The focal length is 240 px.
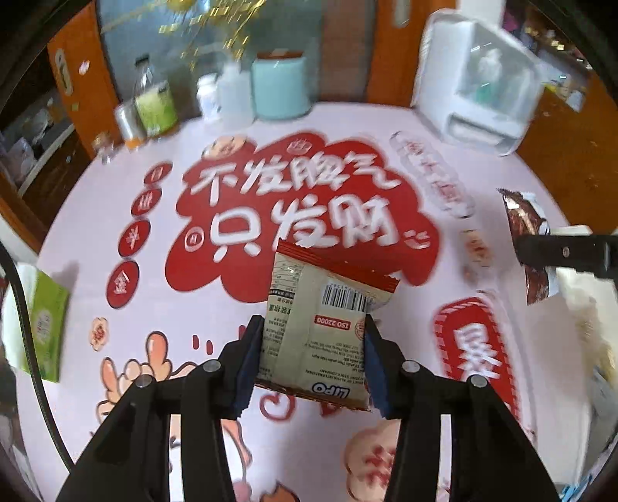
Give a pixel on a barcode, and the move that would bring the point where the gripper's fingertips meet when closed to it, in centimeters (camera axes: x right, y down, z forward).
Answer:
(344, 298), offset (1.8, -1.8, -1.9)

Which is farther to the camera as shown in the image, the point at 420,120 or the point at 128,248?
the point at 420,120

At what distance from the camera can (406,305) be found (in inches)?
8.35

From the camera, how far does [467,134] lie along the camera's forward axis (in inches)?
14.13

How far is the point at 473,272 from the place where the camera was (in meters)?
0.231

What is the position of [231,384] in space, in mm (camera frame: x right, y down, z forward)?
(-25, 40, 68)

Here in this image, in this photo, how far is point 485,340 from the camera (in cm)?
18.9

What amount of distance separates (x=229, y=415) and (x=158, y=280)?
0.689 ft

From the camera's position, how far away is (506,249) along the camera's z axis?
251 mm

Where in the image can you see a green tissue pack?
[44, 328]

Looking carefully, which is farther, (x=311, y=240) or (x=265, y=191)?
(x=265, y=191)

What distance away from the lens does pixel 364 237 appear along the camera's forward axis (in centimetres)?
25.3

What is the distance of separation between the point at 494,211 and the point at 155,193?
1.733 ft

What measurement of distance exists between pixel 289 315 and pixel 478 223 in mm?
313

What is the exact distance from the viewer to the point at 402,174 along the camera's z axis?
31.5 cm

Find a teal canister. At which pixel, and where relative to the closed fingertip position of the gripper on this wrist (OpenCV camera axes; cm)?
(280, 87), offset (-4.7, -34.1, 20.3)

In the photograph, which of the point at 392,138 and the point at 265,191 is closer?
the point at 265,191

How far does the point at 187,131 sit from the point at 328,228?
15.10 inches

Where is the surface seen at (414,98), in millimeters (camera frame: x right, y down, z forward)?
(257, -393, 427)

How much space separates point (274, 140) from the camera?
35.3 centimetres
